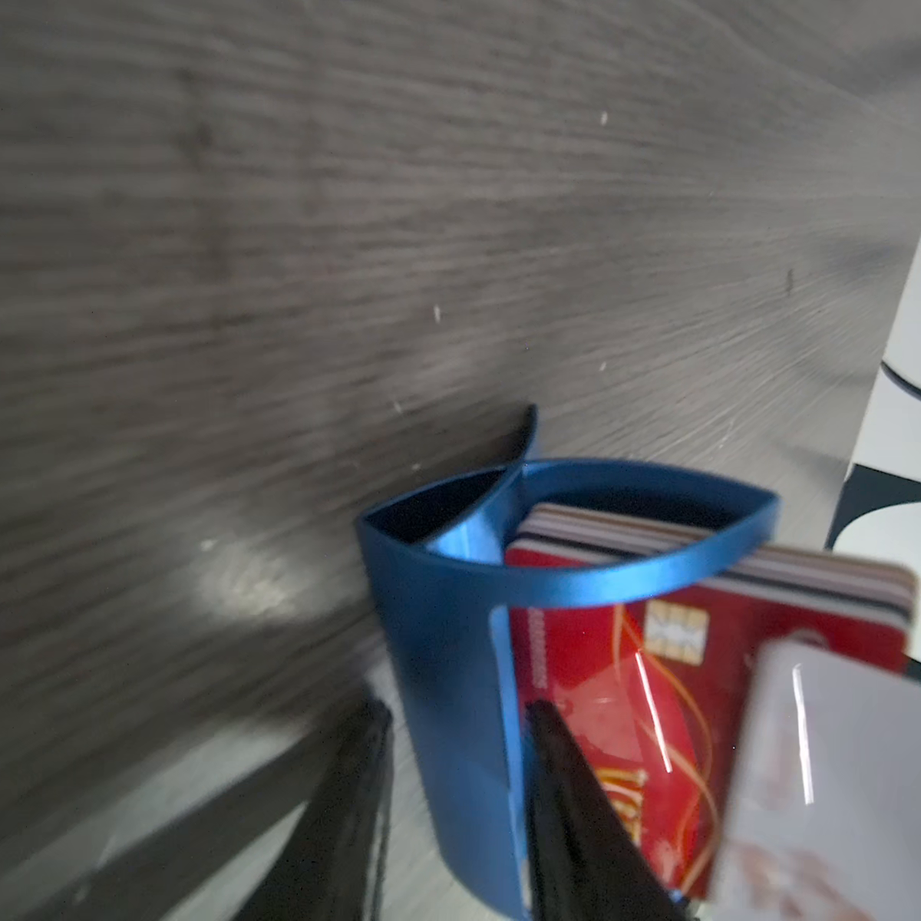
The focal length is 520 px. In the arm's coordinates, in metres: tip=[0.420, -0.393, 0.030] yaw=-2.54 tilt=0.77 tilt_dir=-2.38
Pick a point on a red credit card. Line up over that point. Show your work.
Red credit card: pixel (642, 669)
Going straight down, the gripper lands at: (442, 742)
Offset right in the picture ≈ 0.020 m
Offset up in the picture ≈ 0.020 m
Picture right, in the arm's axes = (cos(yaw), sin(yaw)) = (cos(-2.54), sin(-2.54)) = (-0.824, -0.566)
Picture up, in the arm's axes = (-sin(yaw), cos(yaw)) = (0.566, -0.824)
Move = offset right * picture right + offset up * picture up = 0.020 * (-0.824, -0.566) + 0.020 * (0.566, -0.824) = (-0.005, -0.028) m
Goal = tip + move = (0.420, -0.393) + (-0.005, -0.028) = (0.415, -0.421) m
Length of the move = sqrt((-0.005)^2 + (-0.028)^2) = 0.028 m
Already lined up (within 0.02 m)? 0.028 >= 0.02, so no
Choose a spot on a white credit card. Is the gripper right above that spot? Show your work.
White credit card: pixel (908, 807)
Going straight down, the gripper lands at: (442, 742)
Offset right in the picture ≈ 0.031 m
Offset up in the picture ≈ 0.013 m (as if seen from straight overhead; perspective puts the point's pixel below the landing spot)
Picture right, in the arm's axes = (cos(yaw), sin(yaw)) = (cos(-2.54), sin(-2.54)) = (-0.824, -0.566)
Picture up, in the arm's axes = (-sin(yaw), cos(yaw)) = (0.566, -0.824)
Move = offset right * picture right + offset up * picture up = 0.031 * (-0.824, -0.566) + 0.013 * (0.566, -0.824) = (-0.018, -0.028) m
Goal = tip + move = (0.420, -0.393) + (-0.018, -0.028) = (0.402, -0.421) m
Length of the move = sqrt((-0.018)^2 + (-0.028)^2) = 0.033 m
Lined up (within 0.02 m)? 0.033 >= 0.02, so no
